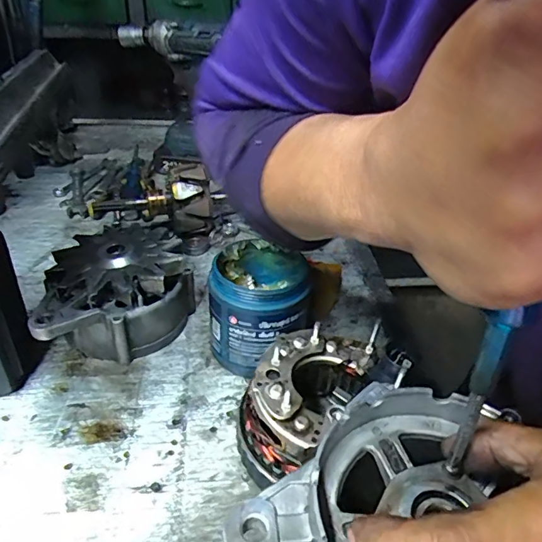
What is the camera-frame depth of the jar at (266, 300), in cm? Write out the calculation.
Edge pixels: (249, 239), (249, 378)
Real span across the line of sight ≈ 13.2 cm
Apparent span = 378 - 239 = 139 px
Focal length ≈ 470 px
Distance from the camera = focal length · real span / apparent span = 470 · 13.2 / 139 = 44.6 cm
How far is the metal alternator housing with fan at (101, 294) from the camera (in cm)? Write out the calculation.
Edge pixels: (32, 311), (194, 310)
Real span across the line of sight ≈ 16.3 cm
Apparent span = √((194 - 32)² + (311 - 310)²) = 162 px
Distance from the camera = focal length · real span / apparent span = 470 · 16.3 / 162 = 47.3 cm
